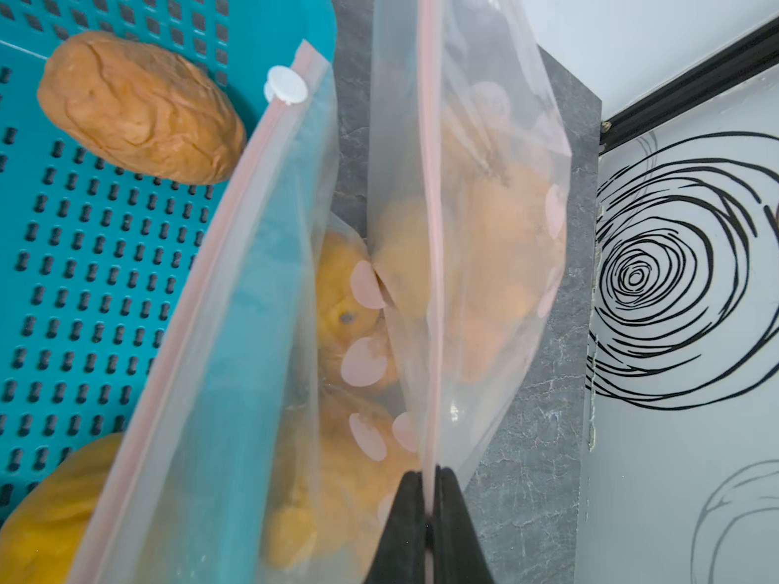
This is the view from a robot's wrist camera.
[request] Would the basket at column 80, row 236 sit on the left once the photo is rotated through 180 degrees?
A) yes
B) no
[reply] B)
[request] Should the camera swing right or left to bring the wrinkled orange potato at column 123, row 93 toward the centre of the view?
A) right
B) left
[reply] B)
[request] When packing items in order from the camera's right side to its left side, would the gripper be packed before the wrinkled orange potato?
A) yes
B) no
[reply] A)
[request] If this photo were flipped top to bottom, which half would the part of the basket at column 80, row 236 appear in, right or left?
A) right
B) left
[reply] B)
